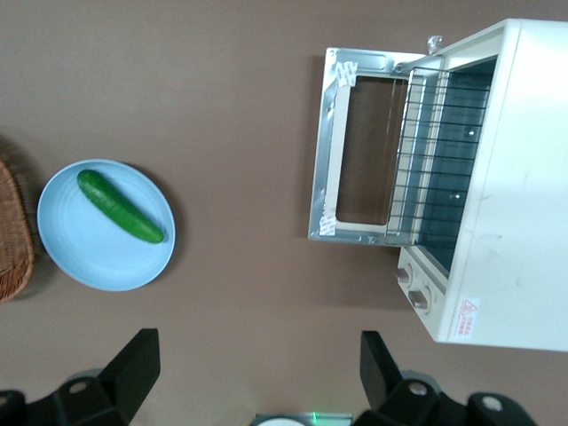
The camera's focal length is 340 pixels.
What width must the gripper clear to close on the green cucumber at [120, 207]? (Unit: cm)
Just about 4.2 centimeters.

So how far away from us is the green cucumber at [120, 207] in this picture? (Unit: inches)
Maybe 21.3 inches.

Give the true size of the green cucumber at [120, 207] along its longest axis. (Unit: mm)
Probably 160 millimeters.

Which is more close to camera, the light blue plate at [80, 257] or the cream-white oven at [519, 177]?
Pretty sure it's the cream-white oven.

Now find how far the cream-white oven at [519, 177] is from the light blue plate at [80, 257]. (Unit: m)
Estimated: 0.660 meters.

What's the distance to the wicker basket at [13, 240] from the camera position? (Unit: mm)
Close to 585 millimeters.

